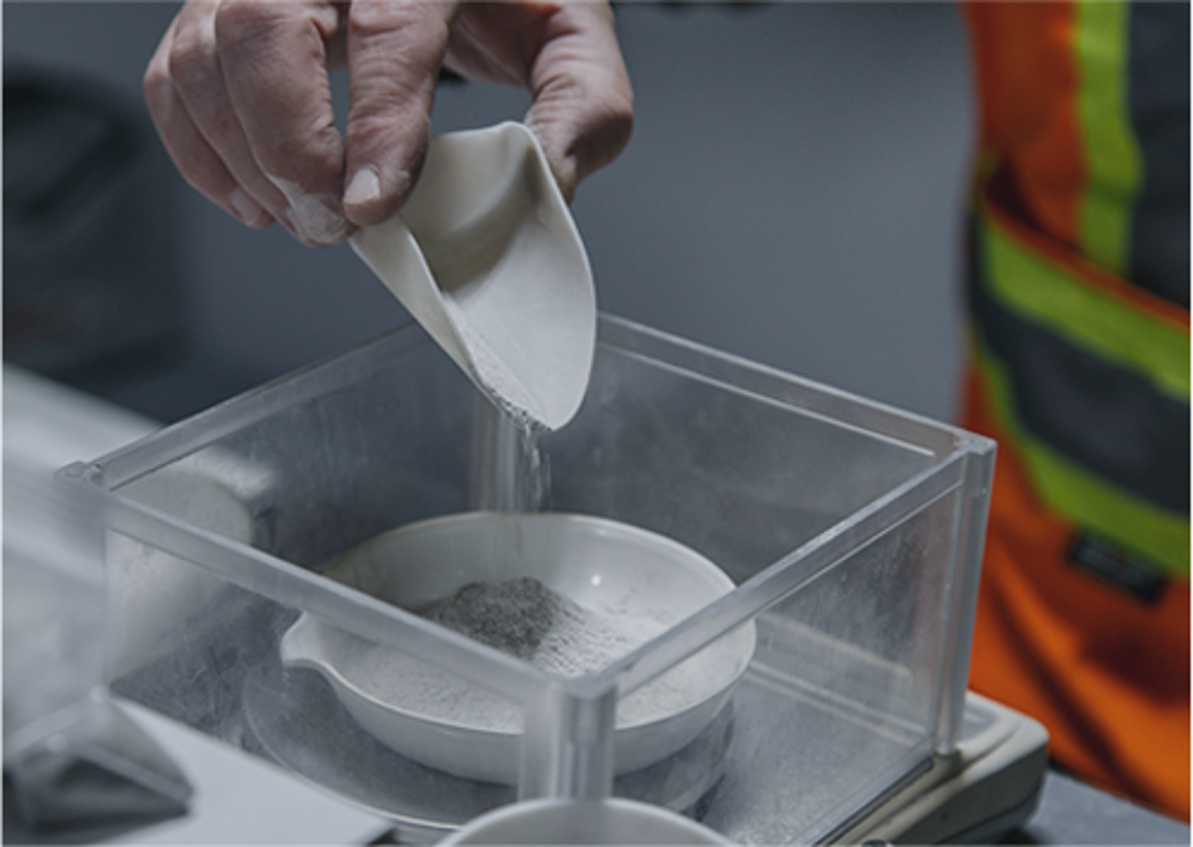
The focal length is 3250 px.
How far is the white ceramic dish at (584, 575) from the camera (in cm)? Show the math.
Endpoints: (281, 637), (755, 652)
Real size ≈ 12.3 cm
Size in pixels = √((755 - 281)² + (652 - 637)²) = 474 px
Distance from the camera = focal length · real size / size in pixels = 3250 · 12.3 / 474 = 84.3 cm
